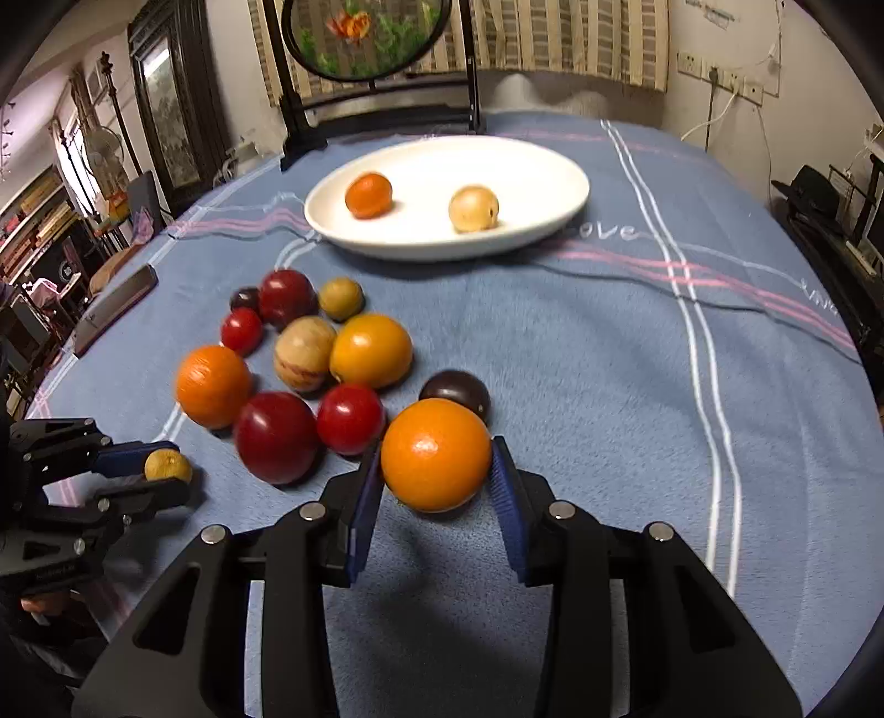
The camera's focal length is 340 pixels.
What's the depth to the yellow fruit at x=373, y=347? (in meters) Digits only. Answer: 0.150
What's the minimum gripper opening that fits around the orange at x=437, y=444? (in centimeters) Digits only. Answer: 3.6
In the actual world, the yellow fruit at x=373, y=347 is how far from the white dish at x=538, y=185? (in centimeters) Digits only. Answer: 24.7
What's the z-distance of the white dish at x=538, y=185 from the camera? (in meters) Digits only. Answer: 0.287
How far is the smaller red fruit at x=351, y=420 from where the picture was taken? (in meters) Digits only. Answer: 0.131
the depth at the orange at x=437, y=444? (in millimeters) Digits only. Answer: 102
